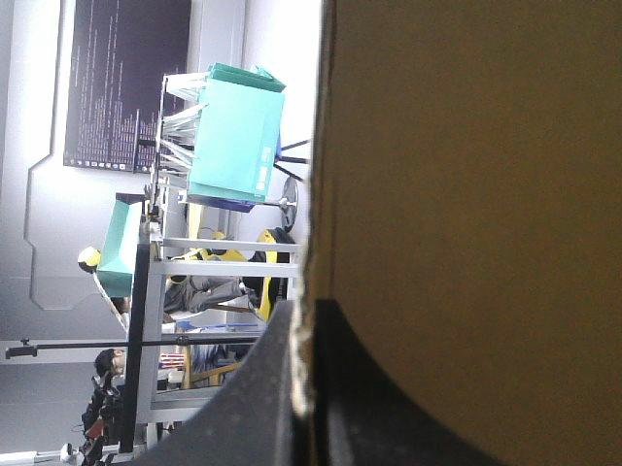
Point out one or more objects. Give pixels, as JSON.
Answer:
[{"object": "board", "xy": [466, 194]}]

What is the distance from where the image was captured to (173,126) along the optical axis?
134.6 centimetres

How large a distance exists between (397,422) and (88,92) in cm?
276.6

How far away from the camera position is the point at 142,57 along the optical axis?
2573 mm

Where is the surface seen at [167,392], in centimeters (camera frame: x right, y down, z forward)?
(-38.0, 50.1, 131.8)

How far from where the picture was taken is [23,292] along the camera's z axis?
2.445 metres

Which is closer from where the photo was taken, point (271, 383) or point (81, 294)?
point (271, 383)

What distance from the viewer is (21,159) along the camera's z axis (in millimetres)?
2443

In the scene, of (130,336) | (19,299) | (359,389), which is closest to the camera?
(359,389)

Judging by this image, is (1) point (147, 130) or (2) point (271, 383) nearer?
(2) point (271, 383)

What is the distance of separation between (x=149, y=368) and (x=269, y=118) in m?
0.740

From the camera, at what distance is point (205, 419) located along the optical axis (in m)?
0.069

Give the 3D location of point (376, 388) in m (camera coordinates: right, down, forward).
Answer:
(0.011, 0.029, 0.078)

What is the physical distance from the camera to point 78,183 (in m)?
2.509

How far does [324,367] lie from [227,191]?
50.49 inches

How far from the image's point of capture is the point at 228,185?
1.341 metres

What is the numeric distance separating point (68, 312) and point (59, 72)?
1230 millimetres

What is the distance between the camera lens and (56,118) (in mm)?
2475
